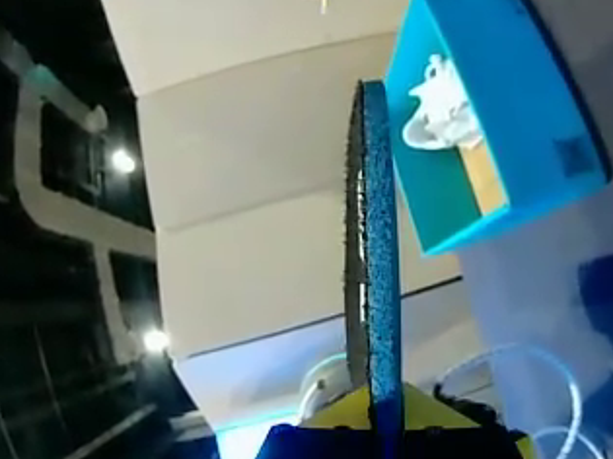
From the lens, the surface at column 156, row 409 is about 18.6 feet away.
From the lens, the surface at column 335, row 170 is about 6.9 feet away.
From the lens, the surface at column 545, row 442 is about 2.1 feet away.
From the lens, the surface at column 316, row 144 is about 7.0 feet away.
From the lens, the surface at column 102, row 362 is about 15.9 feet away.
